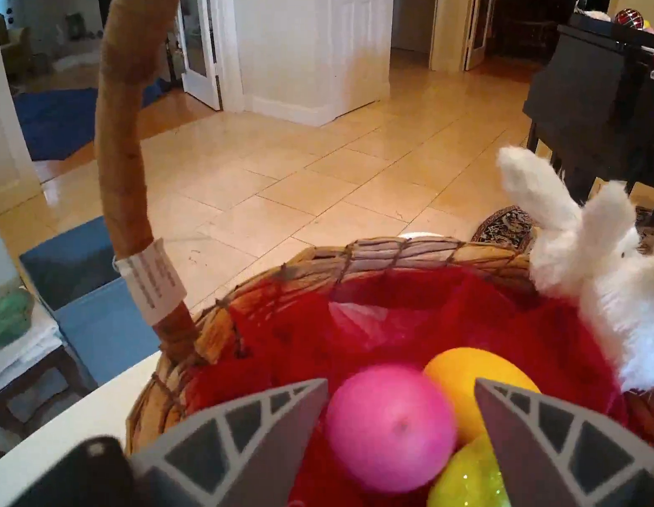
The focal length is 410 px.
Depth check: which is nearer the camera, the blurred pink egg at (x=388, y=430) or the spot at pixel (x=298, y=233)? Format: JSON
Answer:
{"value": "blurred pink egg at (x=388, y=430)"}
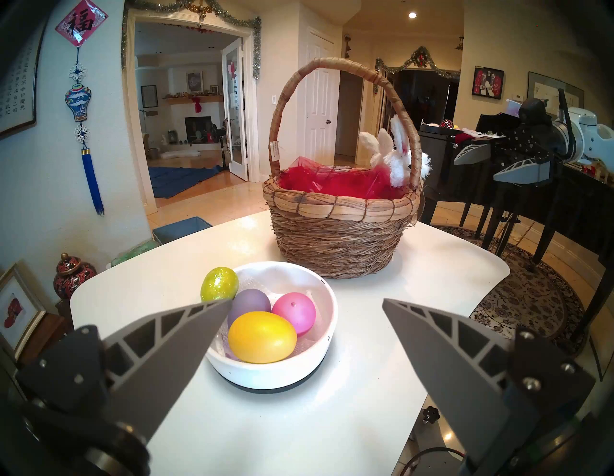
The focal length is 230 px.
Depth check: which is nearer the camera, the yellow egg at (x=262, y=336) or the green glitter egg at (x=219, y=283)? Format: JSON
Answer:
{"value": "yellow egg"}
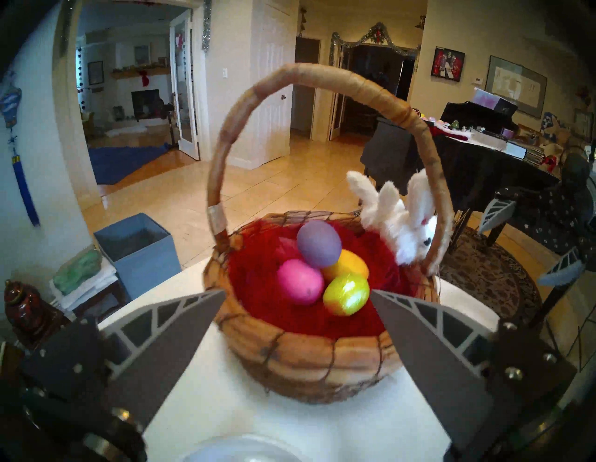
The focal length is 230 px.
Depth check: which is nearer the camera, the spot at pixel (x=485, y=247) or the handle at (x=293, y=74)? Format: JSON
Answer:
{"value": "handle at (x=293, y=74)"}
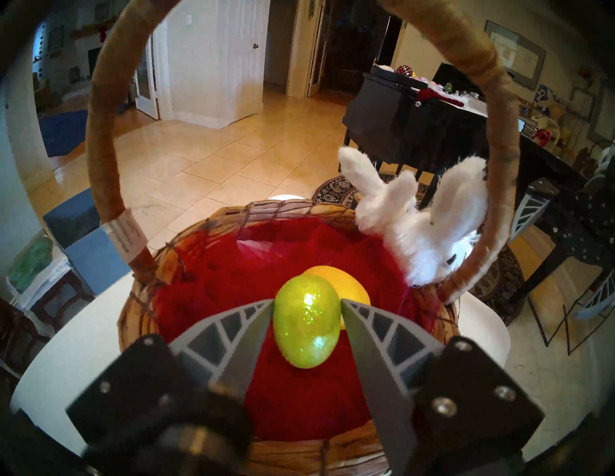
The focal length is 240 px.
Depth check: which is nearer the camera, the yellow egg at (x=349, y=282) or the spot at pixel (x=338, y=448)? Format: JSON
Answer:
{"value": "spot at pixel (x=338, y=448)"}
